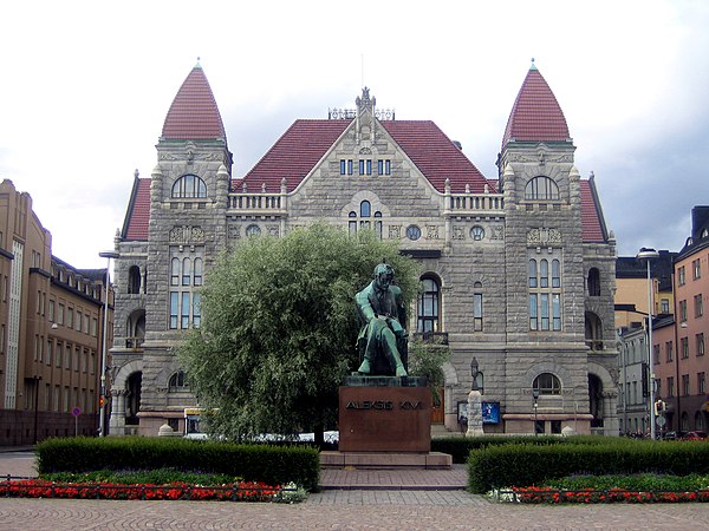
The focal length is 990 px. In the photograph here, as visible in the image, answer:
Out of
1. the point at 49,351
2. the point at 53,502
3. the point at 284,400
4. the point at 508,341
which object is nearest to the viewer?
the point at 53,502

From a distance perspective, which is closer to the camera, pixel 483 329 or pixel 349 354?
pixel 349 354

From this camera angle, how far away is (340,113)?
7419 cm

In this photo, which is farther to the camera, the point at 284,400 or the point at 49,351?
the point at 49,351

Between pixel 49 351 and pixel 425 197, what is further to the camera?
pixel 49 351

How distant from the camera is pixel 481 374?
201 ft

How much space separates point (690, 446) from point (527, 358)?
38.7 m

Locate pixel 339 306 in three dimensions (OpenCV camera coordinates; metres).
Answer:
(-0.56, 1.54, 37.28)

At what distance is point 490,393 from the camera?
201 ft

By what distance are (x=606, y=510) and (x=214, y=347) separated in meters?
21.4

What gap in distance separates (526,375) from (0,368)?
3350 centimetres

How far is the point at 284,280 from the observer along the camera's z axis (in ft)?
127

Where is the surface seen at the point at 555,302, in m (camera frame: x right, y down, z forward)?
(12.64, 2.34, 62.09)

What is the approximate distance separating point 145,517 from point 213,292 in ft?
74.7

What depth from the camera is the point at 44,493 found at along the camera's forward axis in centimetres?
2078

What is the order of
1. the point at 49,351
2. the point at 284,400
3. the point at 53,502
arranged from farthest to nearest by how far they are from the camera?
the point at 49,351 > the point at 284,400 > the point at 53,502

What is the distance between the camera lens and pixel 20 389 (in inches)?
2667

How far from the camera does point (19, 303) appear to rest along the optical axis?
6775 cm

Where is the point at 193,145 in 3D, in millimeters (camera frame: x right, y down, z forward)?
(-10249, -7621, 62875)

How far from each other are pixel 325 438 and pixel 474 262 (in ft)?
69.0

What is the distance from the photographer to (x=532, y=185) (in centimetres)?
6294

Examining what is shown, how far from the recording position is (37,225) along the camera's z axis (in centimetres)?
7150

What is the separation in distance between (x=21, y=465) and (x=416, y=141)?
40.5 m
